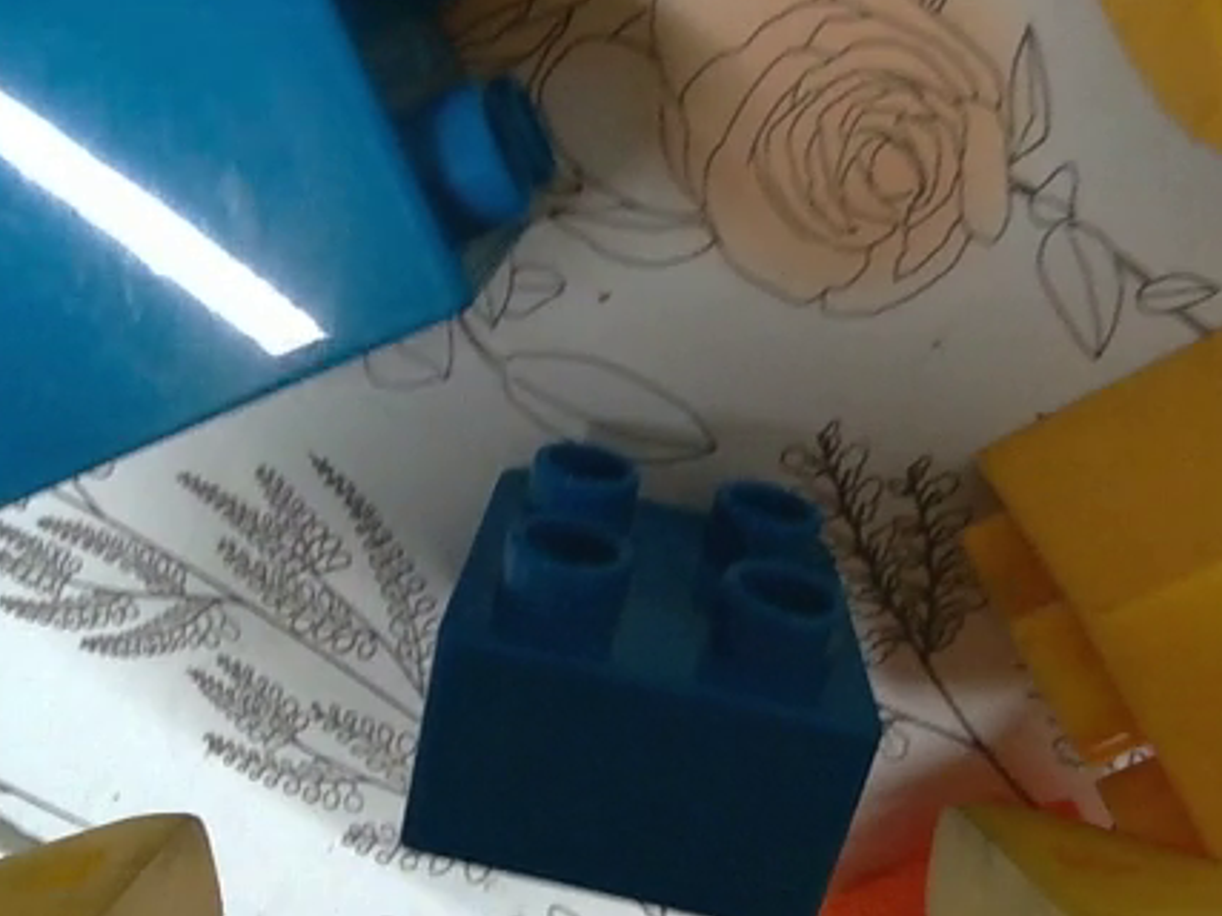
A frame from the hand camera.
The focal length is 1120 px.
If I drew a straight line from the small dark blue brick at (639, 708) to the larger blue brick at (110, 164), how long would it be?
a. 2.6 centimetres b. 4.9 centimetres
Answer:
b
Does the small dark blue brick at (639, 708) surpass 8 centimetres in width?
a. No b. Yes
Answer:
a
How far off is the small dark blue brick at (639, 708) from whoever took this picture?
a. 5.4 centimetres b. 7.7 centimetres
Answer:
b
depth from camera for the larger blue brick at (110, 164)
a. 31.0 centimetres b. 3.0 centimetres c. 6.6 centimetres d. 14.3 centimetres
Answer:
c
